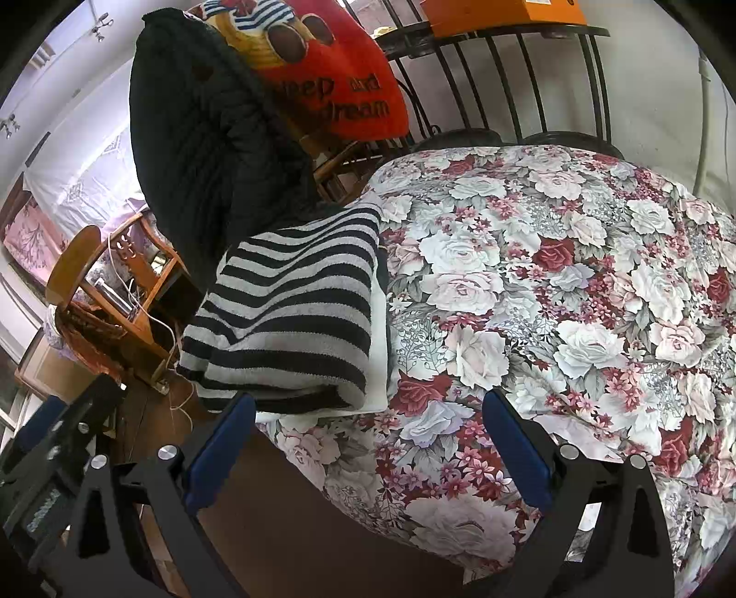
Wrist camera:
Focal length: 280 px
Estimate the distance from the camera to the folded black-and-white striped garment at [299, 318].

209 millimeters

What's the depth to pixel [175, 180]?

404 millimeters

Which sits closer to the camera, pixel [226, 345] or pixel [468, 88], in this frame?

pixel [226, 345]

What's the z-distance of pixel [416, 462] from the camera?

223 millimeters

